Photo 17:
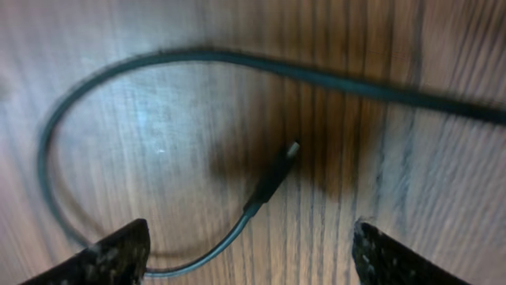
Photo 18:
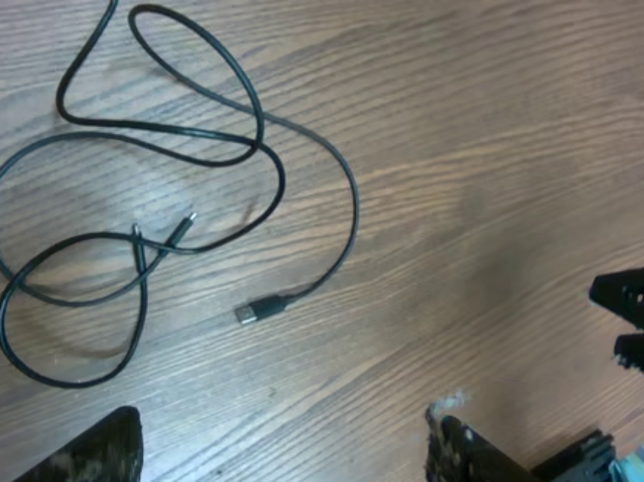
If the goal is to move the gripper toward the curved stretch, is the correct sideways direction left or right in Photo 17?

right

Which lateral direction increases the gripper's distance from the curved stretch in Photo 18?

right

